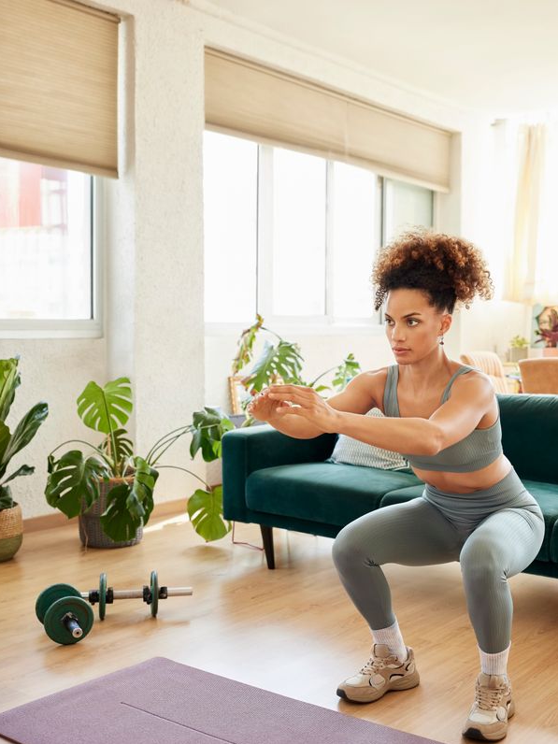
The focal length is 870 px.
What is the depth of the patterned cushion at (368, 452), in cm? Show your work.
Opposite edges: (329, 459), (405, 460)
Real span ≈ 34.1 cm
Span in pixels = sqrt((405 - 329)^2 + (460 - 459)^2) = 76 px
Distance from the camera = focal length * real span / span in pixels = 870 * 34.1 / 76 = 390.4 cm
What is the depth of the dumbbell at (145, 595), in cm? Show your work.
Opposite edges: (81, 597), (193, 593)
Real span ≈ 40.3 cm
Span in pixels = sqrt((193 - 81)^2 + (597 - 593)^2) = 112 px
Distance from the camera = focal length * real span / span in pixels = 870 * 40.3 / 112 = 313.0 cm
